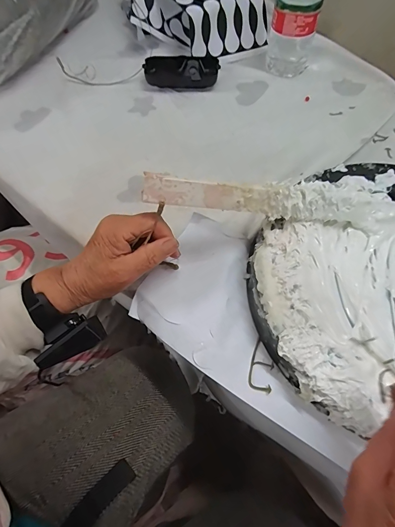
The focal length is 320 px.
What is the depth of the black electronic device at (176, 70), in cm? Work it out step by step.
Edges: (142, 66), (220, 66)
Actual size ~ 12.1 cm
Size in the image = 220 - 142 = 78 px
Distance = focal length * actual size / size in the image = 320 * 12.1 / 78 = 49.6 cm
